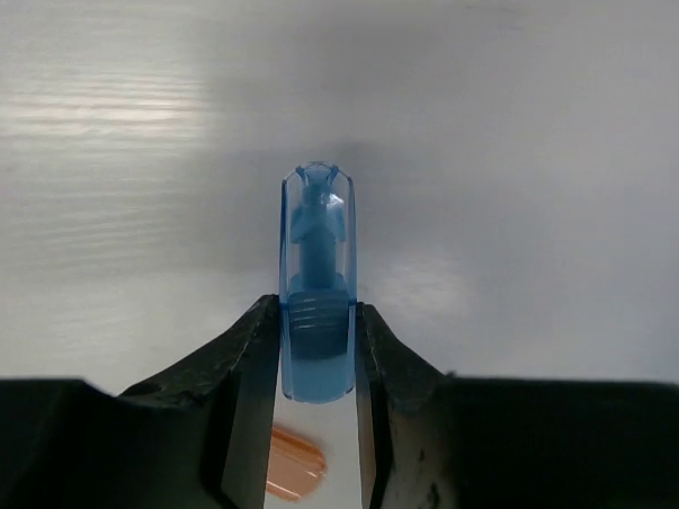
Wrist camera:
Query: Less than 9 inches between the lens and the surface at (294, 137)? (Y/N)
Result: Y
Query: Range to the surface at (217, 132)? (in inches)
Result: The distance between the lens and the surface at (217, 132) is 6.2 inches.
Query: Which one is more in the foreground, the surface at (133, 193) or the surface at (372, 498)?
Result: Measured from the camera, the closer of the surface at (133, 193) and the surface at (372, 498) is the surface at (372, 498).
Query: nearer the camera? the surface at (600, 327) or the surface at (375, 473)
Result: Between the surface at (600, 327) and the surface at (375, 473), the one that comes first in depth is the surface at (375, 473).
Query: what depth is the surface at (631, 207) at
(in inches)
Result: From the lens, the surface at (631, 207) is about 8.1 inches away.
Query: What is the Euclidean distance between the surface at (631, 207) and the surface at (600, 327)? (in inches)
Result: The distance from the surface at (631, 207) to the surface at (600, 327) is 2.4 inches.
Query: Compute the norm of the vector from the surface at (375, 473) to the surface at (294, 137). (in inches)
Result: Measured point to point, the surface at (375, 473) and the surface at (294, 137) are 4.8 inches apart.
